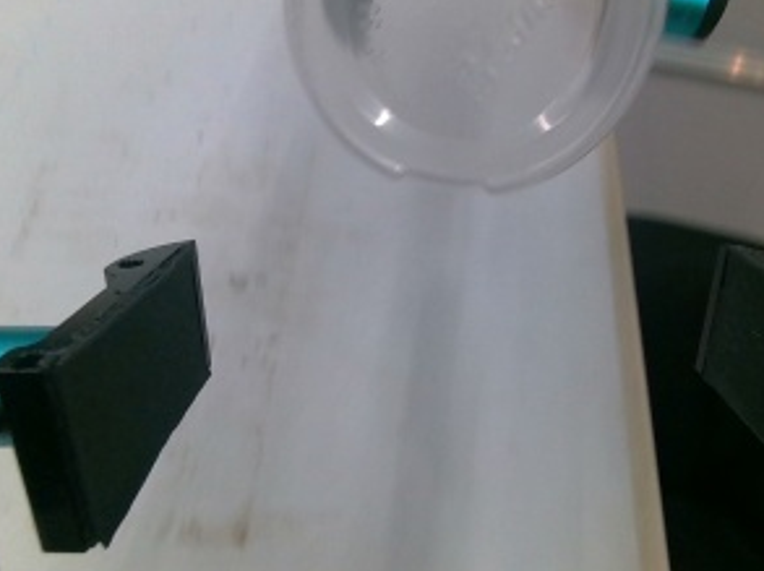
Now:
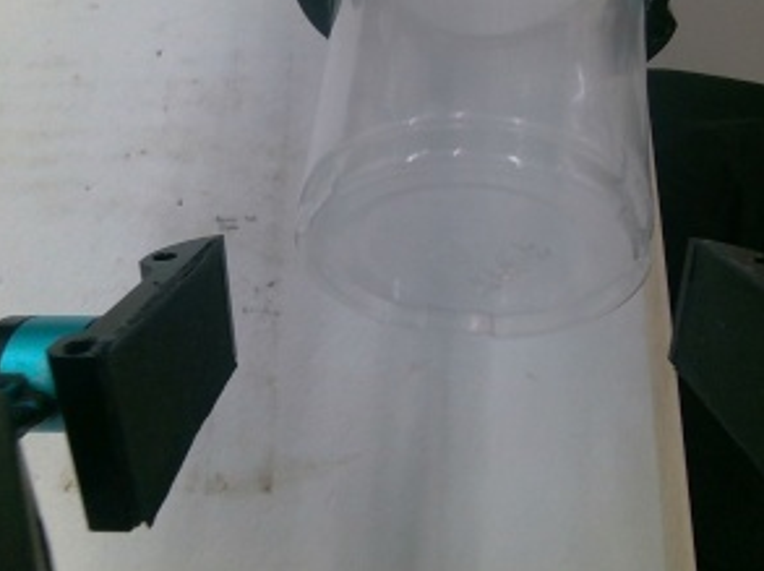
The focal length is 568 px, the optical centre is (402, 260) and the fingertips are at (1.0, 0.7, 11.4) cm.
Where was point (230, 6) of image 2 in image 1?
[267, 106]
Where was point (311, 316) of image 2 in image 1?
[306, 370]
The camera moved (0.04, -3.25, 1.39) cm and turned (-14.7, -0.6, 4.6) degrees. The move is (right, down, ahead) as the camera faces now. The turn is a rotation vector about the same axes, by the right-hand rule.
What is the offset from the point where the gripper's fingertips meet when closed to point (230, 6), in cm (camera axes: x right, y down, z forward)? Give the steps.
Match in image 1: (267, 106)
Lens distortion: small
With the camera's turn undone = (267, 106) rotated by (14.7, 0.6, -4.6) degrees = (239, -52)
Disparity in y = -52 - 6 = -58 px
Pixels from centre = -52 - 260 = -312 px
Depth = (focal length · move down - pixels from centre · move ahead) / disparity = (568 · (-3.25) - (-312) · 1.39) / (-58) = (-1846 - (-433.68)) / (-58) = -1412.32 / (-58) = 24.4 cm
Right of the camera ≈ -7.5 cm
Down from the camera ≈ -11.1 cm
From the fingertips = (right, down, depth) - fingertips = (-7.5, -11.1, 24.4) - (1.0, 0.7, 11.4) = (-8.5, -11.8, 13.0) cm
Between the fingers? no
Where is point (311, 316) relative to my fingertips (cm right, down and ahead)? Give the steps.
Match in image 1: (306, 370)
Lens distortion: small
With the camera's turn undone = (306, 370) rotated by (14.7, 0.6, -4.6) degrees = (317, 230)
Disparity in y = 230 - 316 = -86 px
Pixels from centre = 230 - 260 = -30 px
Depth = (focal length · move down - pixels from centre · move ahead) / disparity = (568 · (-3.25) - (-30) · 1.39) / (-86) = (-1846 - (-41.7)) / (-86) = -1804.3 / (-86) = 21.0 cm
Right of the camera = (x - centre x) · depth / focal length = (311 - 402) · 21.0 / 568 = -3.4 cm
Down from the camera = (y - centre y) · depth / focal length = (316 - 260) · 21.0 / 568 = 2.1 cm
From the fingertips = (right, down, depth) - fingertips = (-3.4, 2.1, 21.0) - (1.0, 0.7, 11.4) = (-4.4, 1.4, 9.6) cm
Between the fingers? no
